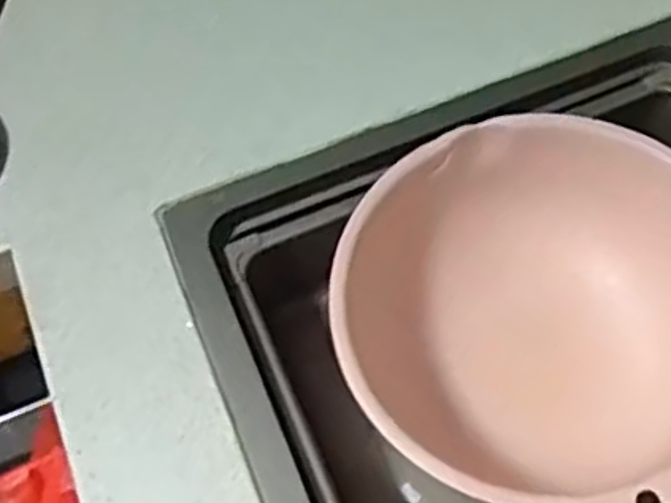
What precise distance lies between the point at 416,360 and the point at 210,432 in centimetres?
14.0

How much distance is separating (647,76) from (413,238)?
0.714 ft

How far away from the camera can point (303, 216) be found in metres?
0.613

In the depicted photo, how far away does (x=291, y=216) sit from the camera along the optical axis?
0.611 m

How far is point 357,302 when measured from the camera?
56.1 centimetres

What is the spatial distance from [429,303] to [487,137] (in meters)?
0.121

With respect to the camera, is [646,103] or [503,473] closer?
[503,473]

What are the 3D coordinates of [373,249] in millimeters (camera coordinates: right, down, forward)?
(25, -1, 568)

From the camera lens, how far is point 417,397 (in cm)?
57.0

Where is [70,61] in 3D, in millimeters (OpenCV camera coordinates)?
(-202, -146, 701)

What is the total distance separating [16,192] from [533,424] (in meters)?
0.391

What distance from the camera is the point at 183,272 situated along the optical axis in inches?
22.83

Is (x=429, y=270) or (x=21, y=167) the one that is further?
(x=21, y=167)

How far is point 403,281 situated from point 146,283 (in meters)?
0.164

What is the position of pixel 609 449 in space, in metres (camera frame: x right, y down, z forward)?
(0.178, 0.129, 0.566)

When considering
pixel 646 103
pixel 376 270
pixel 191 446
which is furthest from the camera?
pixel 646 103

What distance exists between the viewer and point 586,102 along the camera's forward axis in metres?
0.638

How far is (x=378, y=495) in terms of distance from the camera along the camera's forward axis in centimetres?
56.9

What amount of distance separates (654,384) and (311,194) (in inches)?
10.33

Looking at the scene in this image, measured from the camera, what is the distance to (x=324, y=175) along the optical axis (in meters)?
0.618

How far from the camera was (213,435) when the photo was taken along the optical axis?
518 millimetres

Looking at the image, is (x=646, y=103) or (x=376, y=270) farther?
(x=646, y=103)

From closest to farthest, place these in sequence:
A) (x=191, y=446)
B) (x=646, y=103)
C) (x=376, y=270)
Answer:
(x=191, y=446) → (x=376, y=270) → (x=646, y=103)
